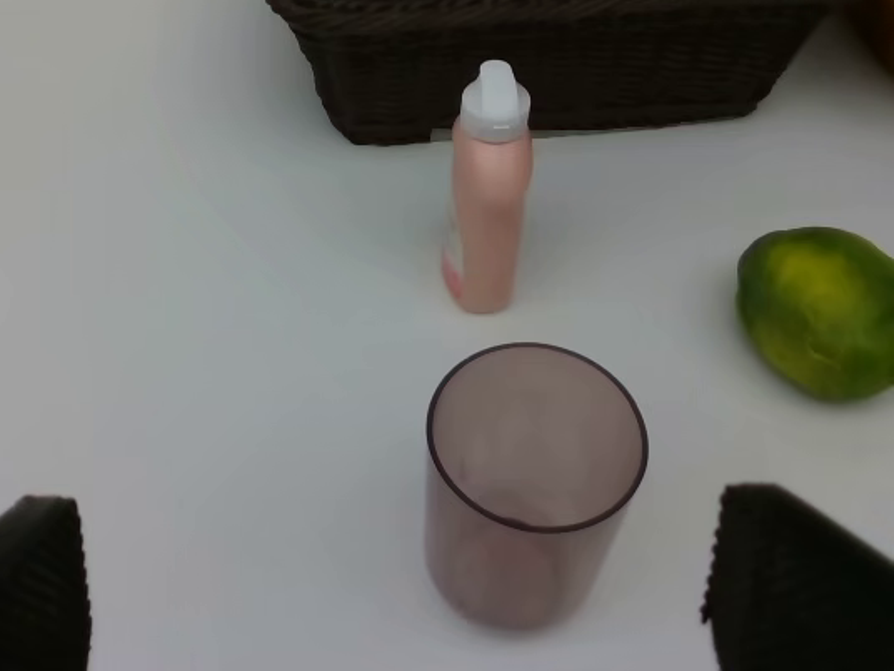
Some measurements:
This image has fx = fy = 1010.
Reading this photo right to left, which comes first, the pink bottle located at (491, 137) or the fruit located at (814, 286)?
the fruit

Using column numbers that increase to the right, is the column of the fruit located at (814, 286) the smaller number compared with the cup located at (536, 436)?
no

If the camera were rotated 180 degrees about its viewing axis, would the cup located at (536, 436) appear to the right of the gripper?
no

